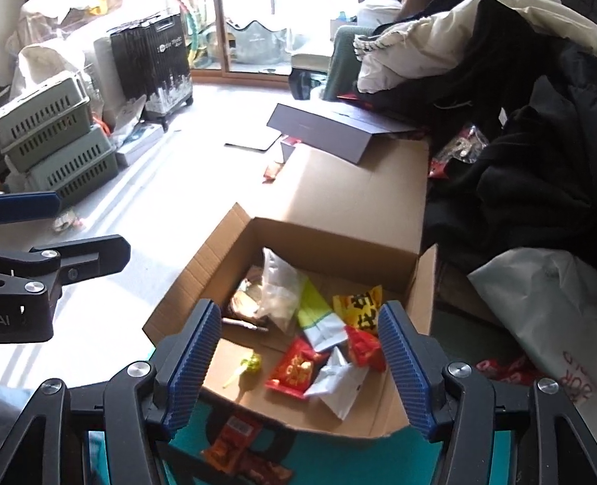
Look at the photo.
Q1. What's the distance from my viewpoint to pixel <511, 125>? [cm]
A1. 28.6 cm.

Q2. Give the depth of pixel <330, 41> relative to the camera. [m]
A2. 1.264 m.

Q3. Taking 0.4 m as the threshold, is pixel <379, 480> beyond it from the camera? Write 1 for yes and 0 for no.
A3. 0

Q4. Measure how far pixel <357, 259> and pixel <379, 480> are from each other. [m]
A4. 0.286 m.

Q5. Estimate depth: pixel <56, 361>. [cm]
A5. 75.2 cm.

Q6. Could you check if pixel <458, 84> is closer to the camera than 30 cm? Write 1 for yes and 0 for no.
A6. 0

